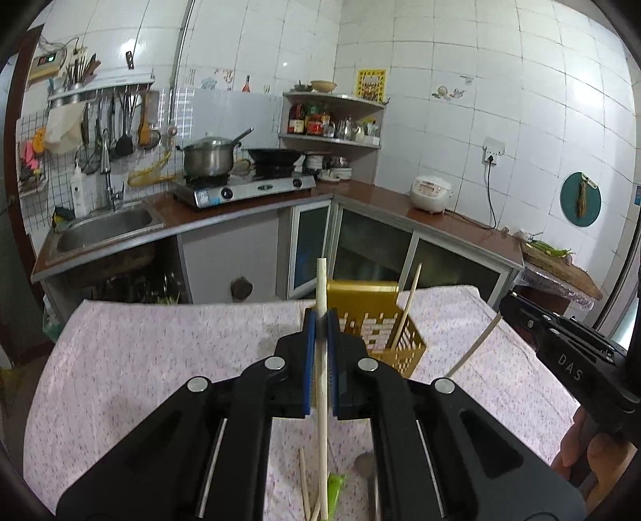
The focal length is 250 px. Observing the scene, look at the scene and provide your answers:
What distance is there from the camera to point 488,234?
1185mm

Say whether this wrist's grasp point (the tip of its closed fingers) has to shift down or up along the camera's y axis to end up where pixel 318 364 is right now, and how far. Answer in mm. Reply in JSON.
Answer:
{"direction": "down", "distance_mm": 21}

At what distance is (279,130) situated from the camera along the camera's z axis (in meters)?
1.638

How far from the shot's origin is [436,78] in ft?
4.110

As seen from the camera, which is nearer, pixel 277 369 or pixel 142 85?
pixel 277 369

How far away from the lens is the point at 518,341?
1.418 ft

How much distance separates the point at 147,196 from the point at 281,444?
1349 mm

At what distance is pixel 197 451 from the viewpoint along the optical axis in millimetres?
44

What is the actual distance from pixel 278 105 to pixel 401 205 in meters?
1.112

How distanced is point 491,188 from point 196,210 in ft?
5.534

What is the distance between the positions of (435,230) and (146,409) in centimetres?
121.2

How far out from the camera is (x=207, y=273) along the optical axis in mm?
1031

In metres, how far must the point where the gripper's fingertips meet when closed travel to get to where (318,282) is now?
0.021

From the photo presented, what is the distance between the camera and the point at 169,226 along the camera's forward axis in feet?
2.527

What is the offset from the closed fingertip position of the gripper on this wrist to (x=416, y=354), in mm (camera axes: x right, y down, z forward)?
(119, 87, 142)

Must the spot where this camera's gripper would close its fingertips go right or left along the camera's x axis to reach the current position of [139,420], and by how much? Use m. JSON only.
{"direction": "left", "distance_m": 0.250}

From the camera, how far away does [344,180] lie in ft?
6.149

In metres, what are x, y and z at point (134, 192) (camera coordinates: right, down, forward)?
(-0.979, -0.332, 1.006)

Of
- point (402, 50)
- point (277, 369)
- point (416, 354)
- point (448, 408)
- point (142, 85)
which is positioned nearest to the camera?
point (448, 408)

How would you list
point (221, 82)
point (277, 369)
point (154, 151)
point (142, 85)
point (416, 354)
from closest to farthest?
point (277, 369) < point (416, 354) < point (142, 85) < point (154, 151) < point (221, 82)

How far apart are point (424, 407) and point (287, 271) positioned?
1.357 meters

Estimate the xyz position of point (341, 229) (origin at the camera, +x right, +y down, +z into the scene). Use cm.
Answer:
(13.2, -15.9, 151.9)

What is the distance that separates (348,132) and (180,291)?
4.770 feet

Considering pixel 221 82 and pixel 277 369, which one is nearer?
pixel 277 369

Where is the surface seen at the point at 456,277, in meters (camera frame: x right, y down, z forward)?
(0.691, 0.114, 1.123)

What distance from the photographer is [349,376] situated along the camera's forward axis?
0.076 meters

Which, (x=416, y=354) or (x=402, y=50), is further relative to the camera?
(x=402, y=50)
